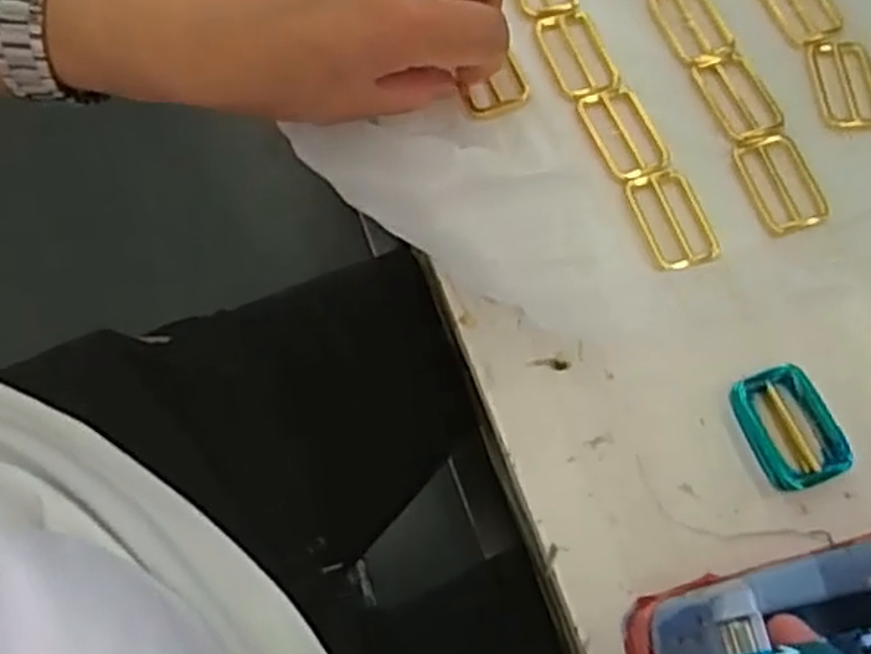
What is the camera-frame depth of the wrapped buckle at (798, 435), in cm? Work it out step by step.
Opposite edges: (762, 370), (819, 484)
True span parallel to the image plane ≈ 5.2 cm
Span in the image = √((819 − 762)² + (484 − 370)²) = 127 px
Focal length ≈ 890 px
Distance = focal length × true span ÷ span in the image = 890 × 5.2 ÷ 127 = 36.4 cm
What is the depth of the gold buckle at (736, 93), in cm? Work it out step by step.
Opposite edges: (709, 54), (759, 137)
True span parallel to the image plane ≈ 4.7 cm
Span in the image = √((759 − 709)² + (137 − 54)²) = 97 px
Distance = focal length × true span ÷ span in the image = 890 × 4.7 ÷ 97 = 43.1 cm
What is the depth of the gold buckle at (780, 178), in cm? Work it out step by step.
Opposite edges: (758, 139), (801, 230)
True span parallel to the image plane ≈ 4.7 cm
Span in the image = √((801 − 758)² + (230 − 139)²) = 101 px
Distance = focal length × true span ÷ span in the image = 890 × 4.7 ÷ 101 = 41.4 cm
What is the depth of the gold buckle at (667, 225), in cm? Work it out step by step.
Opposite edges: (651, 172), (693, 266)
True span parallel to the image plane ≈ 4.7 cm
Span in the image = √((693 − 651)² + (266 − 172)²) = 103 px
Distance = focal length × true span ÷ span in the image = 890 × 4.7 ÷ 103 = 40.6 cm
